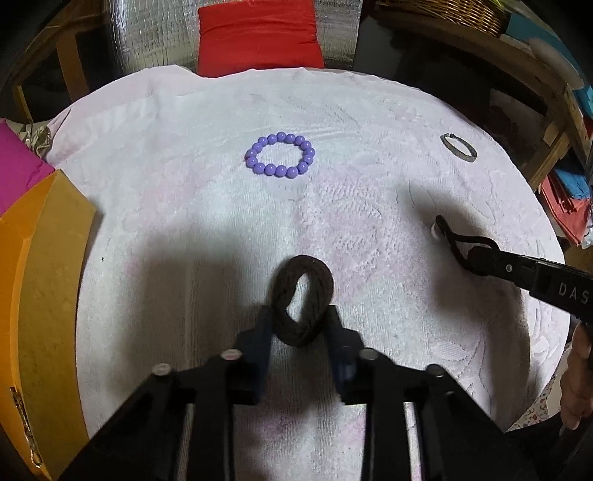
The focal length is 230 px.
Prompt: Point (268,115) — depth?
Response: 25 cm

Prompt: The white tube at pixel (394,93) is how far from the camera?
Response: No white tube visible

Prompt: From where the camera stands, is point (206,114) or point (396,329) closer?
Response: Point (396,329)

